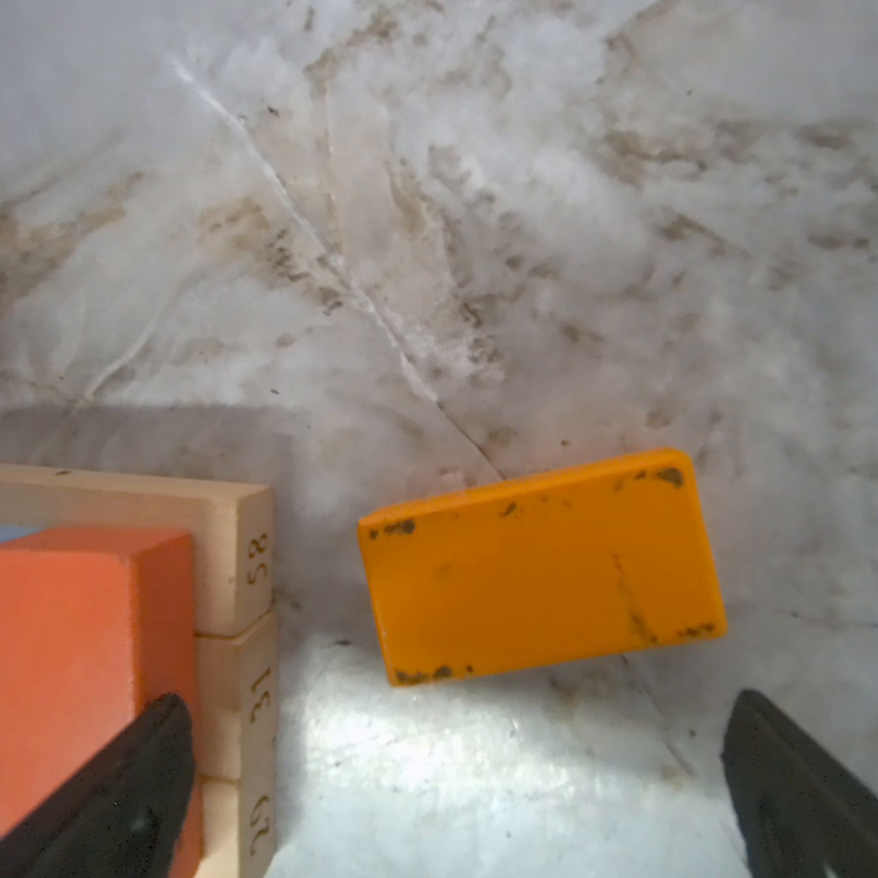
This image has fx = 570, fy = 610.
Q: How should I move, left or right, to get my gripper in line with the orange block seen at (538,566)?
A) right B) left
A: A
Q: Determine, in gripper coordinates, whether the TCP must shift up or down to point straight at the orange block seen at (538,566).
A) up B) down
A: A
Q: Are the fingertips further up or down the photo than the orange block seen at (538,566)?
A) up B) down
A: B
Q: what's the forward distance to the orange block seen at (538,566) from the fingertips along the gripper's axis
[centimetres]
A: 1.1 cm.
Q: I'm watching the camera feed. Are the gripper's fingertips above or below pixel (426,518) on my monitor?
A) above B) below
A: B
